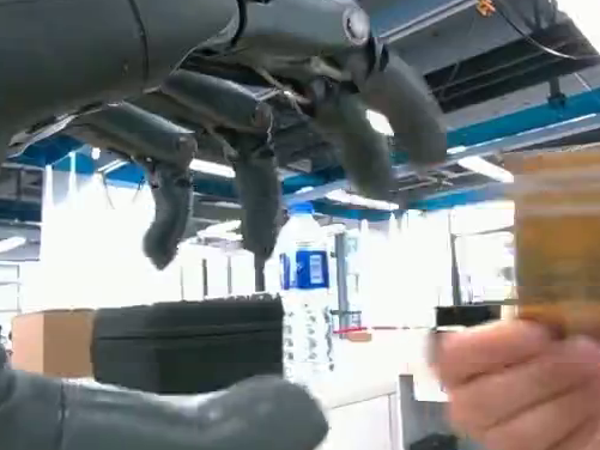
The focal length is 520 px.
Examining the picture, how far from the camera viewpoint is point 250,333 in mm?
629

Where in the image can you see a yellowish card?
[581,242]

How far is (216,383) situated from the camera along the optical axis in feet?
2.02

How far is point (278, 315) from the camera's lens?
64.2 cm

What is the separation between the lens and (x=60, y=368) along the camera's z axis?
34.57 inches
